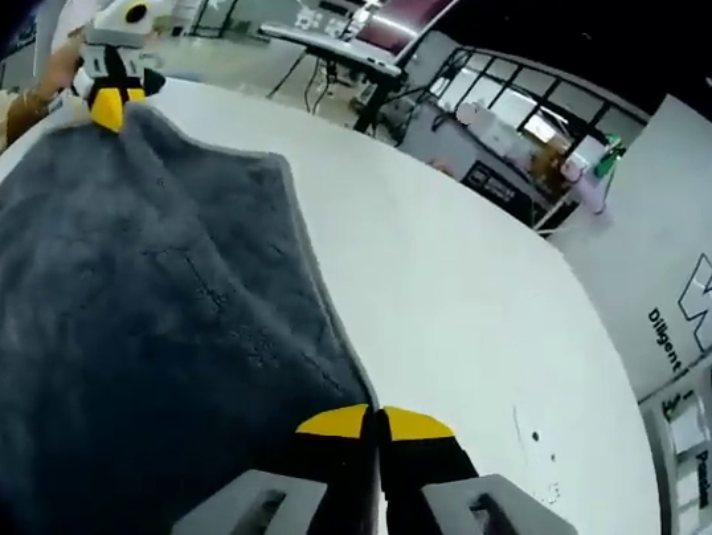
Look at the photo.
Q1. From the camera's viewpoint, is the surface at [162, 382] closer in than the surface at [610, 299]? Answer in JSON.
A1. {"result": true}

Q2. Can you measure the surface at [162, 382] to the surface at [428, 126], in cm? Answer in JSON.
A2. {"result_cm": 275.3}

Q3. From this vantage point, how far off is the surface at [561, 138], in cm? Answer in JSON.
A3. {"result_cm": 266.5}

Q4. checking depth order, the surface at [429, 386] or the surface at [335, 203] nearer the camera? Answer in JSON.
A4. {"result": "surface at [429, 386]"}

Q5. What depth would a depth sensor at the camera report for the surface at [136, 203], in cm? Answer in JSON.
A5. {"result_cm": 13.3}

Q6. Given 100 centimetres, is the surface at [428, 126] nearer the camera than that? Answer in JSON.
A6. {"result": false}

